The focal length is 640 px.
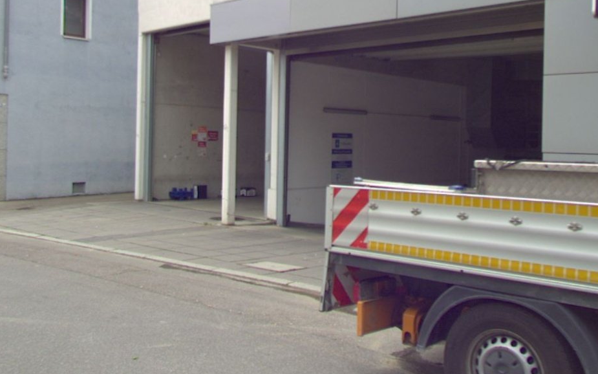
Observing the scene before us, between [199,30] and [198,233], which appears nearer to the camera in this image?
[198,233]

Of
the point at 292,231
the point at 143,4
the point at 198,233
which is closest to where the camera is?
the point at 198,233

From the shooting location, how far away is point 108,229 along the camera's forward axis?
12.6 metres

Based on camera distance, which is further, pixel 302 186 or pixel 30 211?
pixel 30 211

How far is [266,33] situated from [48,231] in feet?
17.9

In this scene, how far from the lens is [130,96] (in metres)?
20.7

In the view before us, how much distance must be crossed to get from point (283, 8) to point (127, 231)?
4.99 m

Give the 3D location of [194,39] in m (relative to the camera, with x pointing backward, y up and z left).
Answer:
(-18.67, 4.22, 3.09)

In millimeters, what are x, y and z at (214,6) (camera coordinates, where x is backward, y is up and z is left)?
(-15148, 4208, 2025)

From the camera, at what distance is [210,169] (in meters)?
19.3

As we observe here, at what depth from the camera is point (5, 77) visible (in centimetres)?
1778

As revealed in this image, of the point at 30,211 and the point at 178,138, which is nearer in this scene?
the point at 30,211

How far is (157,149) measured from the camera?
59.0ft

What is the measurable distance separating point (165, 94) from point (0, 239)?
746 centimetres

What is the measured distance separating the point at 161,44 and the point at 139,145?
439cm

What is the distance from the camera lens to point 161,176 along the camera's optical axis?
18.2 metres

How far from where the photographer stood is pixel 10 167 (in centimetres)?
1812

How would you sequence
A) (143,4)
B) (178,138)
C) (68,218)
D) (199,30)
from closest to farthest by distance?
1. (68,218)
2. (199,30)
3. (143,4)
4. (178,138)

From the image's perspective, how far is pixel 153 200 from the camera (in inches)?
702

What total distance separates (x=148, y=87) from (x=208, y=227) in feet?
20.8

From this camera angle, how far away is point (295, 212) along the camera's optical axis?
46.9ft

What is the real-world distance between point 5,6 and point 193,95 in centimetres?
569

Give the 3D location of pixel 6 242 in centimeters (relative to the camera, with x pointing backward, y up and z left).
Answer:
(-1106, -92, 498)
